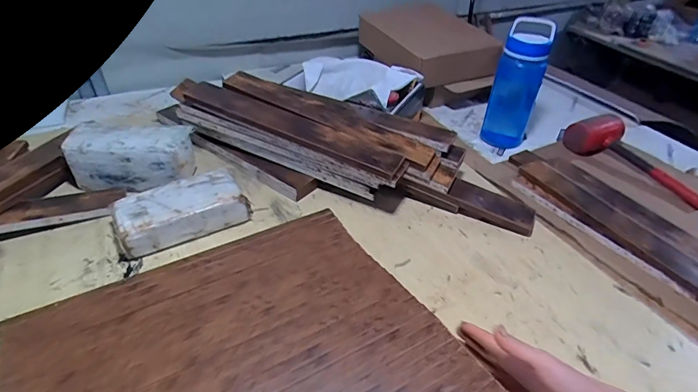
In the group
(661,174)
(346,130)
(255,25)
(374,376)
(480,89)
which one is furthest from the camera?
(255,25)

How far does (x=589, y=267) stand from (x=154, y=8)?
4.061ft

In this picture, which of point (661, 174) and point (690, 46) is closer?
point (661, 174)

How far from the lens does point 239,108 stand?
2.628 feet

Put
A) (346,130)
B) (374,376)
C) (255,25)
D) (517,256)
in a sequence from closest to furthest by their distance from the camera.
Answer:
(374,376) → (517,256) → (346,130) → (255,25)

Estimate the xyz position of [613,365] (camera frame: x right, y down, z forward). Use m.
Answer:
(0.360, 0.231, 0.568)

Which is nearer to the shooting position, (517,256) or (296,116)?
(517,256)

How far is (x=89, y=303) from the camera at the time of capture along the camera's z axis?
21.26 inches

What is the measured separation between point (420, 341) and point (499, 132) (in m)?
0.746

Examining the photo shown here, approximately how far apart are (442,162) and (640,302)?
397mm

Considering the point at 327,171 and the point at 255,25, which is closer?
the point at 327,171

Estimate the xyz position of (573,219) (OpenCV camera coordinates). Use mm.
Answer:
(433, 45, 804)

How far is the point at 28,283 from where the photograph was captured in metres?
0.635

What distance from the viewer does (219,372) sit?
0.474 metres

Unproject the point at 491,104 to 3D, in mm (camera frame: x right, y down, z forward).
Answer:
(385, -248, 1126)

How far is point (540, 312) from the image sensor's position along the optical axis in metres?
0.630

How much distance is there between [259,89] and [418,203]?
1.346ft

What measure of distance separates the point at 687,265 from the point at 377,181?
529 millimetres

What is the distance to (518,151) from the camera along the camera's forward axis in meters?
1.061

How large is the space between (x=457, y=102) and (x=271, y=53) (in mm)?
605

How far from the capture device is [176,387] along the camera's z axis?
0.457 meters

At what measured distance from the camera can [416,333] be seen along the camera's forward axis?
516mm

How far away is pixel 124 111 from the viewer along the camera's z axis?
113.4 centimetres
